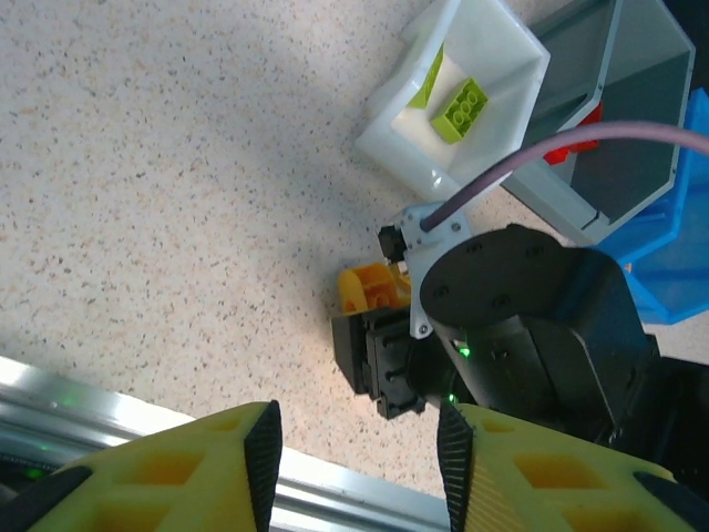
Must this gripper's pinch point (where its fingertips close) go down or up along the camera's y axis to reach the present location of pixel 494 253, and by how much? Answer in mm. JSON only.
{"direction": "up", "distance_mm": 39}

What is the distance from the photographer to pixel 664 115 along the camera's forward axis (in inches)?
18.61

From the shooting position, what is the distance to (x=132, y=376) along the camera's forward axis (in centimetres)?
28.0

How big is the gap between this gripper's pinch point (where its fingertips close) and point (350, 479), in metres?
0.301

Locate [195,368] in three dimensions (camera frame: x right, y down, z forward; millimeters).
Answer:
(-111, 72, 301)

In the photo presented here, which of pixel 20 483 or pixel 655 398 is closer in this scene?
pixel 655 398

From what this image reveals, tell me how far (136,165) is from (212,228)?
64mm

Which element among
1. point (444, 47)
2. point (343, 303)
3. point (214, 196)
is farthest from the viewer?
point (444, 47)

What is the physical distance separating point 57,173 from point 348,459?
29.7 centimetres

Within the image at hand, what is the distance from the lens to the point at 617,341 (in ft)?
0.474

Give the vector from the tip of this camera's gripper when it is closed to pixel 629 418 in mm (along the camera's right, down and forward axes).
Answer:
(100, 22, 63)

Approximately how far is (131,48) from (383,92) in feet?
0.625

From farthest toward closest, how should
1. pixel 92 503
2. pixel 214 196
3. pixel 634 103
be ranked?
pixel 634 103
pixel 214 196
pixel 92 503

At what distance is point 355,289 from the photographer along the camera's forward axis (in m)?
0.338

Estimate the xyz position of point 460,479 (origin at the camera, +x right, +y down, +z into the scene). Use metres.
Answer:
(0.019, 0.038, 0.076)

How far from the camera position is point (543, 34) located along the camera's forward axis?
1.621ft

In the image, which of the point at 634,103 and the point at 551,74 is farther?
the point at 634,103

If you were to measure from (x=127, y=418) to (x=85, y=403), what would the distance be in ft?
0.088

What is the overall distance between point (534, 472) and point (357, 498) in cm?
33.4

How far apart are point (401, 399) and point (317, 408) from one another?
0.338 feet

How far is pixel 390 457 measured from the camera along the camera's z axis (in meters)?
0.377

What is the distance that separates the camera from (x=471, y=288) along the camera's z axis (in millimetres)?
164

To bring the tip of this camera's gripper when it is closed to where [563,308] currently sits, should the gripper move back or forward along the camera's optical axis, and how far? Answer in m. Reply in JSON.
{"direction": "forward", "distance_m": 0.043}

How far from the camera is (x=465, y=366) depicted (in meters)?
0.163

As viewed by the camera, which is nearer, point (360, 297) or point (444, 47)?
point (360, 297)

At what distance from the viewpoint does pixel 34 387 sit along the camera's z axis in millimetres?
255

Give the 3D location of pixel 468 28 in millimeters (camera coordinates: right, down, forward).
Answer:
(108, -225, 406)
